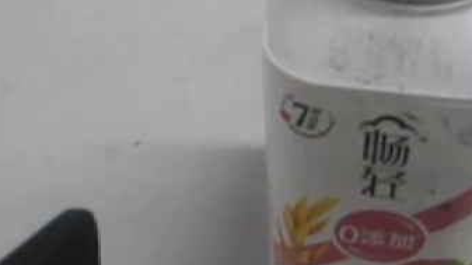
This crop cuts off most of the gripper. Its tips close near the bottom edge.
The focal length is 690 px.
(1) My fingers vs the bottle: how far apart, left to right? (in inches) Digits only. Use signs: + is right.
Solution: +0.6
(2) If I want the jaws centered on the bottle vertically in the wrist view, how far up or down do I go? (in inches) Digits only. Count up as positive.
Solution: +1.2
